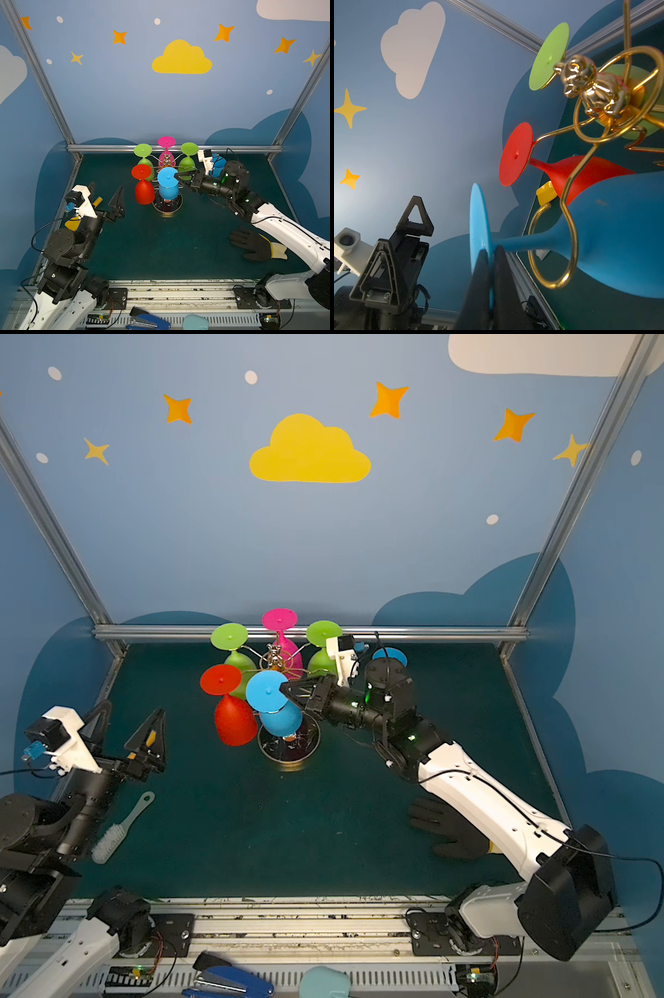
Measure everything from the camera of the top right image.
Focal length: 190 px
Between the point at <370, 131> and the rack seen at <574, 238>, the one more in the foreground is the rack seen at <574, 238>.
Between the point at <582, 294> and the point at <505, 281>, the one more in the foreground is the point at <505, 281>.
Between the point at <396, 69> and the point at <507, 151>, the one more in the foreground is the point at <507, 151>.
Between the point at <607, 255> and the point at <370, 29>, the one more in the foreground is the point at <607, 255>.
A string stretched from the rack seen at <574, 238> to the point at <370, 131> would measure 670 mm.
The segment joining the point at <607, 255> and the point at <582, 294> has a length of 416 mm.
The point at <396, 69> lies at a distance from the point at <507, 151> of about 548 mm.
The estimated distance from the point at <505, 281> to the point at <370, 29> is 752 mm.
